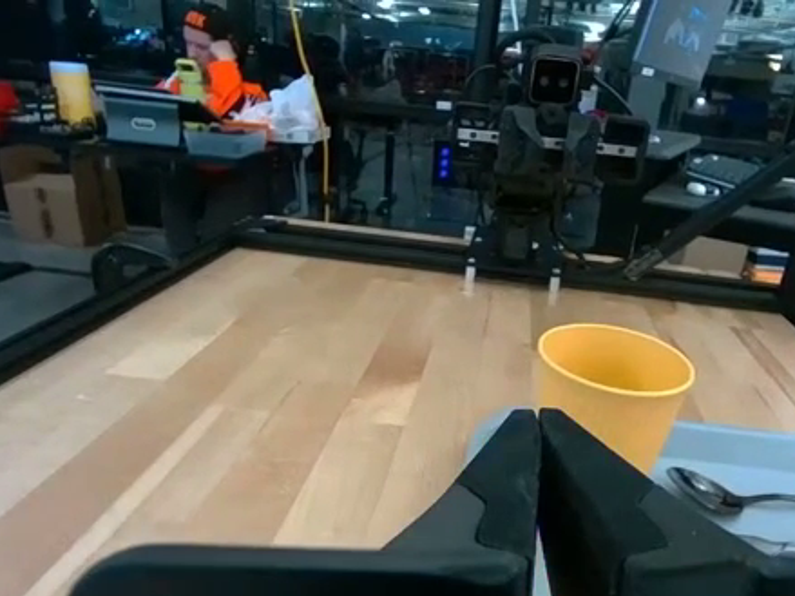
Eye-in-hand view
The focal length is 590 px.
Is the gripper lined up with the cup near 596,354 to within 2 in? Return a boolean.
False
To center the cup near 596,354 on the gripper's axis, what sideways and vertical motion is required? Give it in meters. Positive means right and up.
(0.057, -0.073)
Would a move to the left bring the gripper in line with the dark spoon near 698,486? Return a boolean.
False
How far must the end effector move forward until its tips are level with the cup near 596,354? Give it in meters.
0.220
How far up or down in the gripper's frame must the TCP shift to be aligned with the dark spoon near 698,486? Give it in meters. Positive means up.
-0.163
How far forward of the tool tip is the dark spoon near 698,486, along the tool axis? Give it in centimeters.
21.8
